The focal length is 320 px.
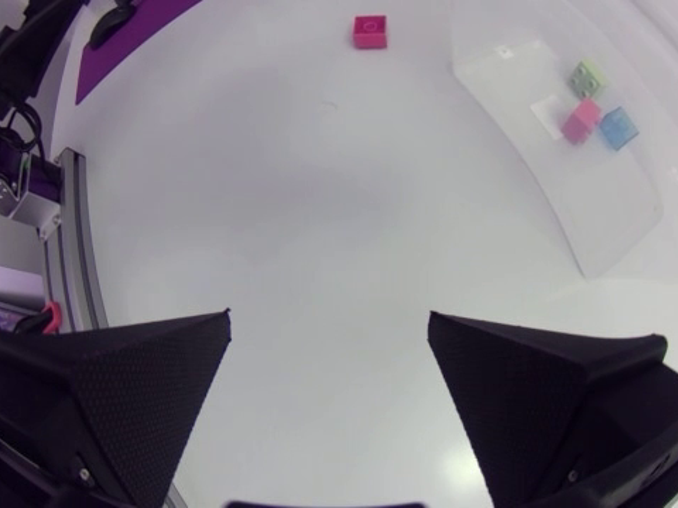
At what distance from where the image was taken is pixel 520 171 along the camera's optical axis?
0.23 meters

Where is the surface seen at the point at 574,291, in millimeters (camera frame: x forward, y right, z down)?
(202, 185, 32)

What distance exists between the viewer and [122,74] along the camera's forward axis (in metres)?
0.36

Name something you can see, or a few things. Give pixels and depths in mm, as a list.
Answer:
- red brick (369,33): 257 mm

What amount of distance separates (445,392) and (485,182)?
0.536ft

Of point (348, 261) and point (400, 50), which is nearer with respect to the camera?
point (348, 261)

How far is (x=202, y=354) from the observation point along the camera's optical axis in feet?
0.27

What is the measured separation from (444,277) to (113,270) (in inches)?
12.94

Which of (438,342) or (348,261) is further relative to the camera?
(348,261)

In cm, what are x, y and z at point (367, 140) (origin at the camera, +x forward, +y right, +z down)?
(25.6, 2.4, -9.5)

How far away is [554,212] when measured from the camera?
21.5 centimetres

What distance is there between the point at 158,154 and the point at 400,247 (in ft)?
0.90

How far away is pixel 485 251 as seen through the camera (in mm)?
223

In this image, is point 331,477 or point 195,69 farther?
point 195,69

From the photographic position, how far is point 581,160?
215 mm

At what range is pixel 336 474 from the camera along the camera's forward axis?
8.41 inches

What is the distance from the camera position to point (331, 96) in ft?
0.89

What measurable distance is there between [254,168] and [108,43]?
0.52 meters
